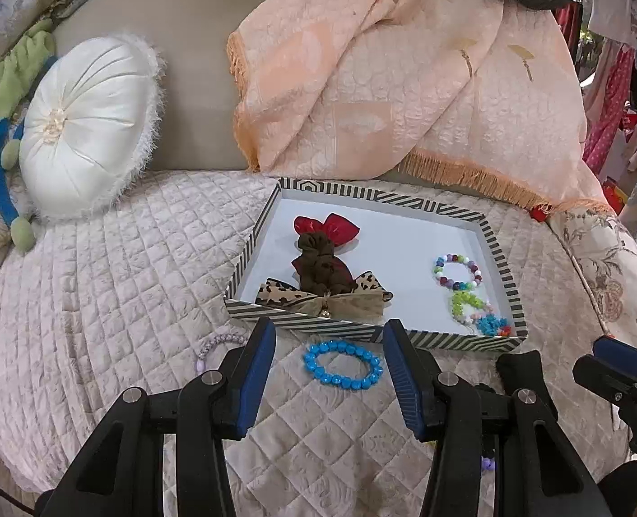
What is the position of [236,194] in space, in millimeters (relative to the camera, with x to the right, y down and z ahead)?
(-134, -104, 433)

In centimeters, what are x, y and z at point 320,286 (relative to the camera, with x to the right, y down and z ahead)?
(0.2, 2.9, 28.6)

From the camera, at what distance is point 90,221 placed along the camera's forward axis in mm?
372

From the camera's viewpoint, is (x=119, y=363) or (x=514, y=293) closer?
(x=119, y=363)

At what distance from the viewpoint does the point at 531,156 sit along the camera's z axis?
1.392ft

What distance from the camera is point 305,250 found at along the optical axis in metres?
0.28

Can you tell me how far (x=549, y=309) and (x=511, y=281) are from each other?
108mm

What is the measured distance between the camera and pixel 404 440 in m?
0.20

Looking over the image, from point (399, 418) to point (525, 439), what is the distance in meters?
0.19

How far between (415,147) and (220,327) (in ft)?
1.34

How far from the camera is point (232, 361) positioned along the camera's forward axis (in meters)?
0.09

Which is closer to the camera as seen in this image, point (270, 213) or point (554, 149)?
point (270, 213)

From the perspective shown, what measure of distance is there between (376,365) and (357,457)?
90 millimetres

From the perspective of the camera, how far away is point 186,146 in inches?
19.70

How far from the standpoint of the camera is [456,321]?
0.29 m

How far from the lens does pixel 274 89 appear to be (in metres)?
0.38

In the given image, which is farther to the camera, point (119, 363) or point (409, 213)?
point (409, 213)

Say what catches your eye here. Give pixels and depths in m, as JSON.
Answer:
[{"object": "striped tray", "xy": [421, 333], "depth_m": 0.242}, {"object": "quilted cover", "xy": [105, 281], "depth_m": 0.293}]
